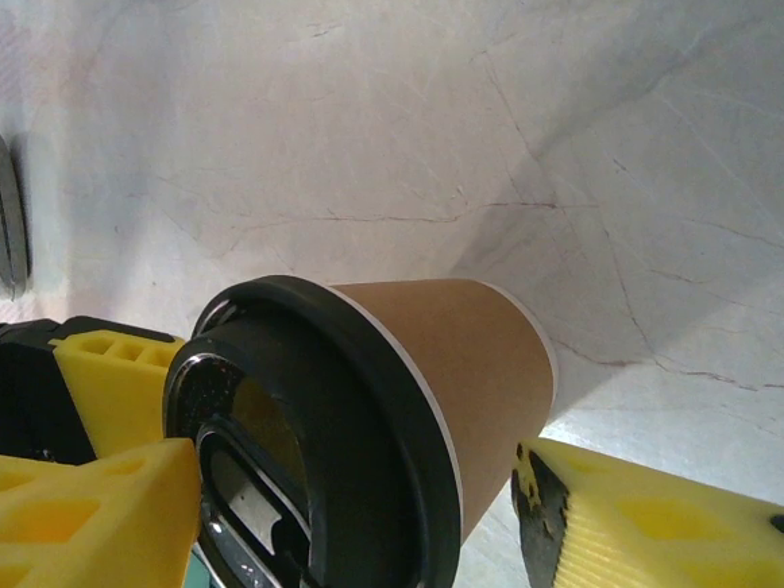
To face the black lid @ (369, 519) head-on, the hand should translate 0.1 in right and 0.5 in down.
From the lens, the black lid @ (369, 519) is about 3.8 in away.
